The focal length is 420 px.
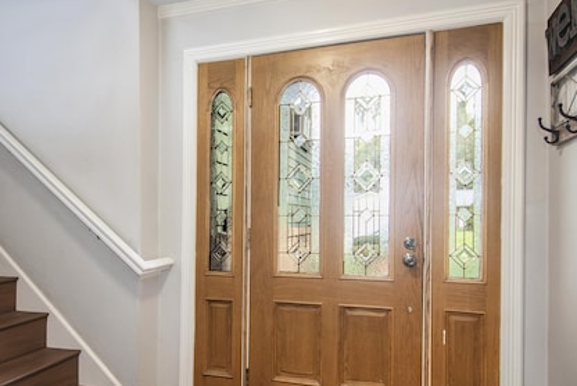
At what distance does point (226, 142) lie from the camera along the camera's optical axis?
234 centimetres

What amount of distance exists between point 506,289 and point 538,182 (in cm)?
48

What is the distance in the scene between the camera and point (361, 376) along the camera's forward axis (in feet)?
6.86

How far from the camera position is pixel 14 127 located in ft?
7.80

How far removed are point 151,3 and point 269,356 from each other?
2.02m

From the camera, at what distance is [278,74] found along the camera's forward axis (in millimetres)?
2289

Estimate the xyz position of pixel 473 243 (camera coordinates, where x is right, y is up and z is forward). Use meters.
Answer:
(0.84, -0.24, 2.04)

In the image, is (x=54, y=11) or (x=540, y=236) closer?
(x=540, y=236)

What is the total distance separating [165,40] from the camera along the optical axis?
2.41m

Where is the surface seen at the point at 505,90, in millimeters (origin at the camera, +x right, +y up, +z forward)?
(936, 438, 2007)

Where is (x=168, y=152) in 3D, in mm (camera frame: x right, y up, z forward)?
(-678, 227, 2347)

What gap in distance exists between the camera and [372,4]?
7.15 ft

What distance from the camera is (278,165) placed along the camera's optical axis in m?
2.26

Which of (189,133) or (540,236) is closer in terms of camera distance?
(540,236)

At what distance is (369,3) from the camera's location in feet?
7.17

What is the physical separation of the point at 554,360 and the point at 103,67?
2544 millimetres

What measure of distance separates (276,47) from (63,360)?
1.95 m

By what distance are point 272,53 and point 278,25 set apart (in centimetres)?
14

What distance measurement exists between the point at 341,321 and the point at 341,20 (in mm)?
1496

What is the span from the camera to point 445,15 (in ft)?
6.85
